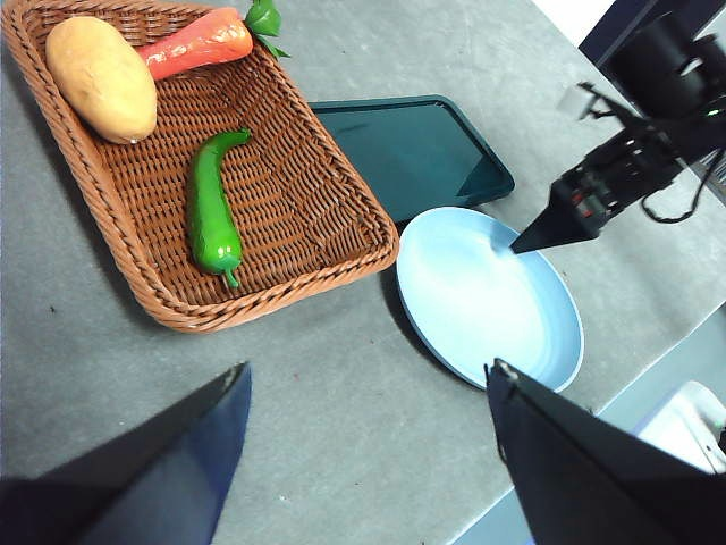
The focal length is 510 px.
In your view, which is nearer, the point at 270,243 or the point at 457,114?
the point at 270,243

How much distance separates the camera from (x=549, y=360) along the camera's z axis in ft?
1.59

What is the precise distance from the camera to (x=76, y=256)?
342mm

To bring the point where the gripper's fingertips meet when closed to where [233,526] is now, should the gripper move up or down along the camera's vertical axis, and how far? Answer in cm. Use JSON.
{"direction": "down", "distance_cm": 11.7}

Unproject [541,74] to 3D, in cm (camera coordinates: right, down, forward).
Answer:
(28.3, -33.1, 86.2)

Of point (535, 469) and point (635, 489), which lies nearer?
point (635, 489)

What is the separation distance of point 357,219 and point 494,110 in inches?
15.92

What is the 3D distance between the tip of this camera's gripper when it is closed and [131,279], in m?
0.20

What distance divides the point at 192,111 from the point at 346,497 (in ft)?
1.10

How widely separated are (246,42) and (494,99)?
1.365 ft

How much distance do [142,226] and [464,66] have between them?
0.56 metres

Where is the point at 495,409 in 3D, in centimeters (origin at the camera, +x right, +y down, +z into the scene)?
(3.0, 3.3, 12.6)

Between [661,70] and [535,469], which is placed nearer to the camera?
[535,469]

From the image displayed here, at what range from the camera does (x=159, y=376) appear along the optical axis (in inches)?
12.68

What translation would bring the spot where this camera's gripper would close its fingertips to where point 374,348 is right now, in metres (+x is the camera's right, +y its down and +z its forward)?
(0.003, 0.032, 0.275)

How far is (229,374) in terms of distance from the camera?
4.73 inches

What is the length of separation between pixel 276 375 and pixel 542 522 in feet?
0.90

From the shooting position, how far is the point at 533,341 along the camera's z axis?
49.2cm

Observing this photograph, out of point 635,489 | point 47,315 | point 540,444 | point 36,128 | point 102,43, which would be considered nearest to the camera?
point 635,489

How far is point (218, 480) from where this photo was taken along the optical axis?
10.8cm

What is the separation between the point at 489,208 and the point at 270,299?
0.34m

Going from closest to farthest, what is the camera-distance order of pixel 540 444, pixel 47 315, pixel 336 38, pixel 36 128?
pixel 540 444 → pixel 47 315 → pixel 36 128 → pixel 336 38

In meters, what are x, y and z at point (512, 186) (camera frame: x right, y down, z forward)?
(0.167, -0.103, 0.615)

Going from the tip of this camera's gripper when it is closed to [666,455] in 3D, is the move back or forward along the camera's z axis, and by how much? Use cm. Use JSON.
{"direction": "back", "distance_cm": 4.8}

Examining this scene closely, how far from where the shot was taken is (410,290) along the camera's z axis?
1.500ft

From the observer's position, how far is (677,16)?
37.1cm

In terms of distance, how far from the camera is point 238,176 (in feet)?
1.41
